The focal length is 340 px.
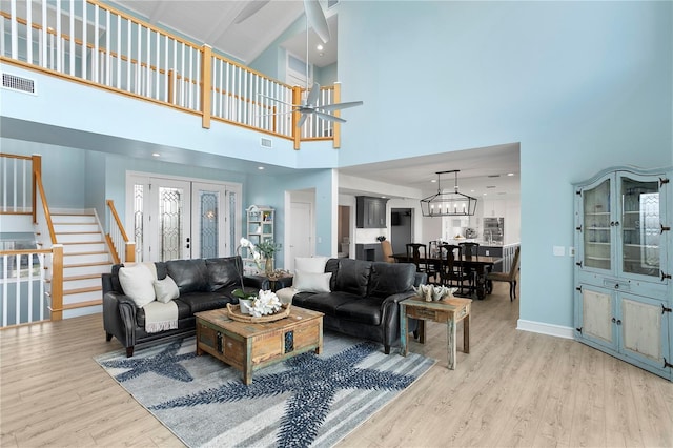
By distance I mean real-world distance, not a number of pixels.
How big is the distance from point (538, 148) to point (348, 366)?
361 centimetres

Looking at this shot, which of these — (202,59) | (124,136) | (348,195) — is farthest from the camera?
(348,195)

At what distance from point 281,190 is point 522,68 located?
5.08m

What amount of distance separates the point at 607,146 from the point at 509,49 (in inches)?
69.0

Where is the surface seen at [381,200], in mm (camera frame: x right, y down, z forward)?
(1352, -716, 10141)

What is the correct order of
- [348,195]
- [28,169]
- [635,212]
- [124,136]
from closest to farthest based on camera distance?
[635,212], [124,136], [28,169], [348,195]

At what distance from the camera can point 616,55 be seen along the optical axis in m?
3.78

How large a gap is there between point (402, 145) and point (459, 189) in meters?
4.85

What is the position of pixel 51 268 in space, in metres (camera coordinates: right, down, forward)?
(-4.25, 0.67, 4.99)

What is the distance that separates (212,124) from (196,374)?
141 inches

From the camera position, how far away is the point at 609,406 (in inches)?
103

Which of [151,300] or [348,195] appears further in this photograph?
[348,195]

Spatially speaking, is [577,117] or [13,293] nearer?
[577,117]

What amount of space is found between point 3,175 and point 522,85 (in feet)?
29.2

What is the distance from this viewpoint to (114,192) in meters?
6.61

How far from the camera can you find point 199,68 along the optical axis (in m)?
5.13

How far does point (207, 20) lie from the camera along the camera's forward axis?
764cm

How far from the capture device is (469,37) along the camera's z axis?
478 centimetres

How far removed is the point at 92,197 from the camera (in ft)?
24.0

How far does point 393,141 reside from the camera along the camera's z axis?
5641 millimetres

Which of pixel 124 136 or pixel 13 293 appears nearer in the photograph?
pixel 124 136

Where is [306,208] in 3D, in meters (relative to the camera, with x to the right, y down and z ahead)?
(-0.76, -0.39, 8.48)

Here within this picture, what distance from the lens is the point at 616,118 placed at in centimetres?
380
